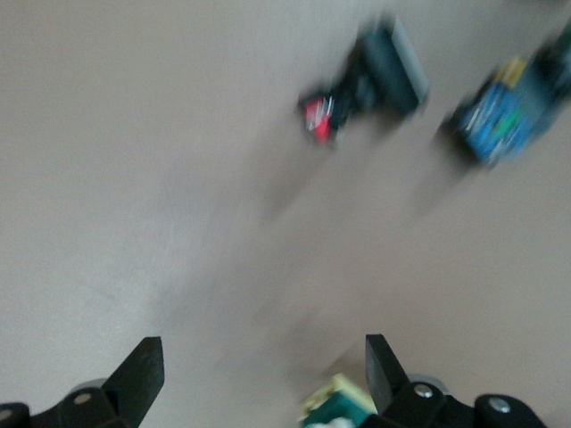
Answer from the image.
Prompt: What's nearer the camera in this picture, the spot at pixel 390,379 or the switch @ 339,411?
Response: the spot at pixel 390,379

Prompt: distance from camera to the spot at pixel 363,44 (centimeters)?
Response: 16.6 cm

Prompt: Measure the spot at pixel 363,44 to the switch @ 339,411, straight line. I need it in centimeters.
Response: 23.6 cm

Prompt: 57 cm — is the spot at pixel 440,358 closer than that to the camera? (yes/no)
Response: yes

